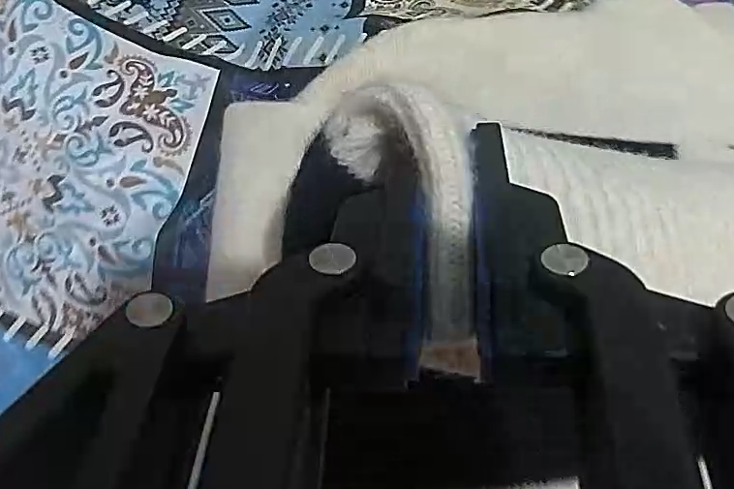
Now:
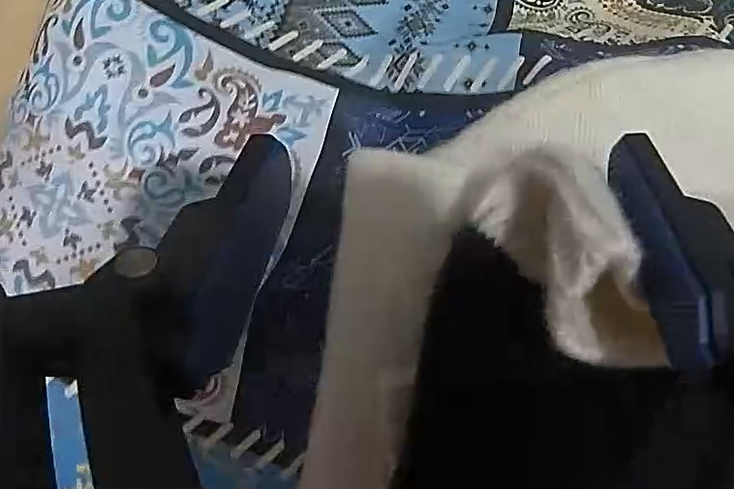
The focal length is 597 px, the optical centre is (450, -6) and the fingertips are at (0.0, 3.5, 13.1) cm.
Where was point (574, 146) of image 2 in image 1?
[393, 84]
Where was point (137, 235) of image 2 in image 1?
[60, 190]
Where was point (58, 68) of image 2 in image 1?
out of view
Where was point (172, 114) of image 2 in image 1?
[87, 90]
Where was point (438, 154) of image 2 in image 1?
[288, 99]
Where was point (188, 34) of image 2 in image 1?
[98, 29]
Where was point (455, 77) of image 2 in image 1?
[312, 54]
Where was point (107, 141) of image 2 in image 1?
[35, 113]
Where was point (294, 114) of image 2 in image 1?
[184, 89]
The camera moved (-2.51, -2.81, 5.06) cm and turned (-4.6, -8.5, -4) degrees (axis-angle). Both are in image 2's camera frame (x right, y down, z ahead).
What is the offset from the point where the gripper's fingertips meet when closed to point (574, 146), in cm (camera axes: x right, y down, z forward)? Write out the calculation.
Match in image 1: (393, 84)
Lens distortion: small
Corrected for the turn = (393, 84) rotated by (4.6, 8.5, 4) degrees = (477, 34)
Parallax in y = 34 - 146 = -112 px
Pixels from centre = 34 - (-6) = 40 px
Depth = (focal length * move down - pixels from centre * move ahead) / parallax = (597 * (-2.81) - 40 * 5.06) / (-112) = (-1677.57 - 202.4) / (-112) = -1879.97 / (-112) = 16.8 cm
Right of the camera: about 3.6 cm
Down from the camera: about 4.5 cm
Offset = (right, down, depth) - fingertips = (3.6, 4.5, 16.8) - (0.0, 3.5, 13.1) = (3.6, 1.0, 3.7) cm
Is that point where the fingertips would close? no
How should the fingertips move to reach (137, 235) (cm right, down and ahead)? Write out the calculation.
Match in image 1: (60, 190)
Lens distortion: large, but it mostly cancels out here
Corrected for the turn = (60, 190) rotated by (4.6, 8.5, 4) degrees = (173, 103)
Parallax in y = 103 - 235 = -132 px
Pixels from centre = 103 - (-6) = 109 px
Depth = (focal length * move down - pixels from centre * move ahead) / parallax = (597 * (-2.81) - 109 * 5.06) / (-132) = (-1677.57 - 551.54) / (-132) = -2229.11 / (-132) = 16.9 cm
Right of the camera: about -10.6 cm
Down from the camera: about 8.2 cm
Offset = (right, down, depth) - fingertips = (-10.6, 8.2, 16.9) - (0.0, 3.5, 13.1) = (-10.6, 4.7, 3.8) cm
Is that point where the fingertips would close? no
